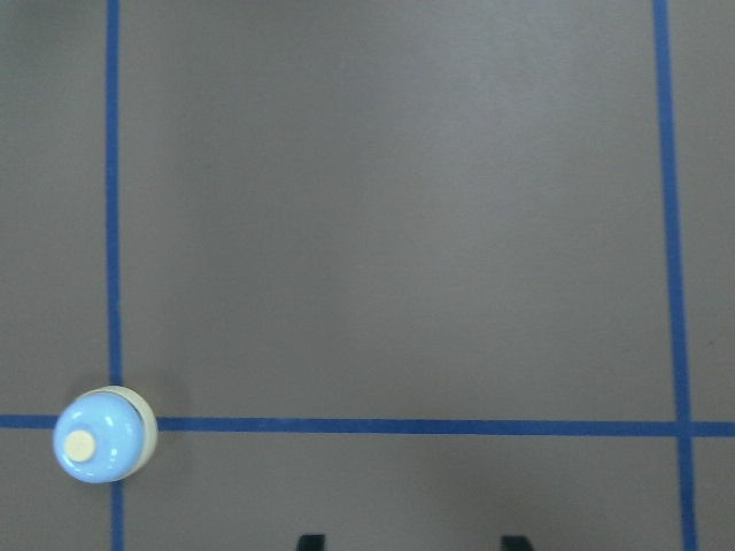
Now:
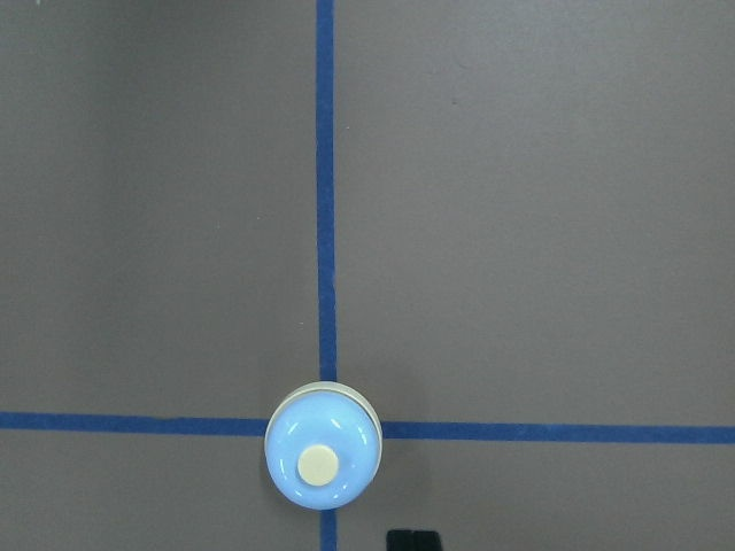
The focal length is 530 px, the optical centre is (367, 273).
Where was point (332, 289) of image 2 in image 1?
[120, 313]
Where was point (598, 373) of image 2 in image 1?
[322, 377]
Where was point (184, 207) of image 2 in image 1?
[12, 251]
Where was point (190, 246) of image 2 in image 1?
[16, 281]
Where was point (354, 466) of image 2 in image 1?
[111, 448]
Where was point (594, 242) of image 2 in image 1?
[317, 273]
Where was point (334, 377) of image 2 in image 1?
[120, 382]
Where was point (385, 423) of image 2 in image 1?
[159, 418]
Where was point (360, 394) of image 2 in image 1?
[138, 395]
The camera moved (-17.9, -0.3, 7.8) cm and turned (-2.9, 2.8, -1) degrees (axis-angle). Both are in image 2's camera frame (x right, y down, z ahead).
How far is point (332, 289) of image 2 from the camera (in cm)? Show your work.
In image 1: (120, 313)
Lens distortion: small
With the camera's turn undone = (120, 313) rotated by (2.9, -2.8, 1) degrees = (88, 282)
Parallax in x = 88 - 332 = -244 px
Pixels from centre = 88 - 367 = -279 px
Depth = (focal length * move right - pixels from centre * move ahead) / parallax = (530 * (-17.9) - (-279) * 7.8) / (-244) = (-9487 - (-2176.2)) / (-244) = -7310.8 / (-244) = 30.0 cm
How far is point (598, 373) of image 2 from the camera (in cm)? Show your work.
In image 1: (322, 377)
Lens distortion: small
With the camera's turn undone = (322, 377) rotated by (2.9, -2.8, 1) degrees = (295, 349)
Parallax in x = 295 - 598 = -303 px
Pixels from centre = 295 - 367 = -72 px
Depth = (focal length * move right - pixels from centre * move ahead) / parallax = (530 * (-17.9) - (-72) * 7.8) / (-303) = (-9487 - (-561.6)) / (-303) = -8925.4 / (-303) = 29.5 cm
